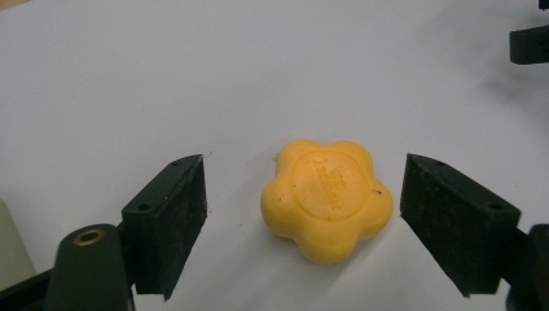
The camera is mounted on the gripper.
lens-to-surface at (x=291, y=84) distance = 21.7 cm
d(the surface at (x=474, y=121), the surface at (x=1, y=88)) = 35.2 cm
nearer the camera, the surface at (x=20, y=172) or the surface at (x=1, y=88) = The surface at (x=20, y=172)
